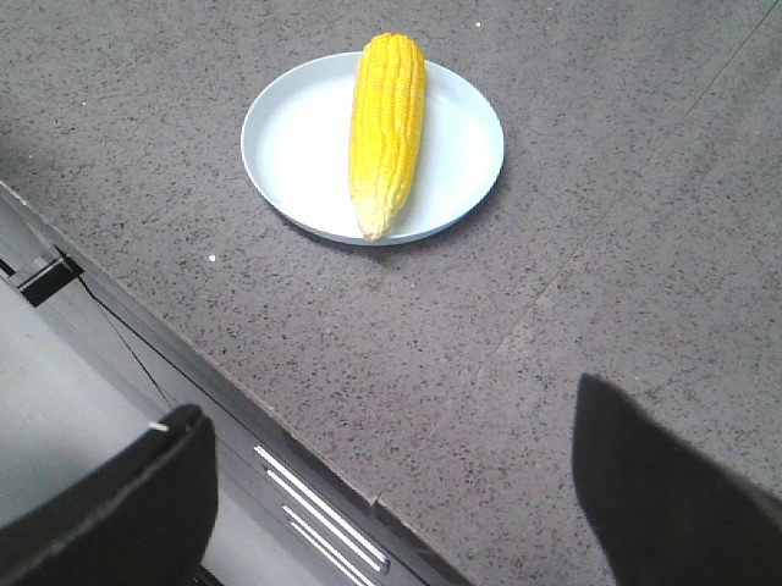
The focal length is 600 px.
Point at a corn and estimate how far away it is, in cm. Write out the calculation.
Location: (387, 127)
Endpoints: (349, 133), (422, 140)
Apparent size = sqrt((422 - 349)^2 + (140 - 133)^2) = 73 px
True size ≈ 4.9 cm
Depth = focal length * true size / apparent size = 600 * 4.9 / 73 = 40.3 cm
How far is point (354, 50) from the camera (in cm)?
50.5
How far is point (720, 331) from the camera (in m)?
0.37
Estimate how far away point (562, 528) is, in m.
0.30
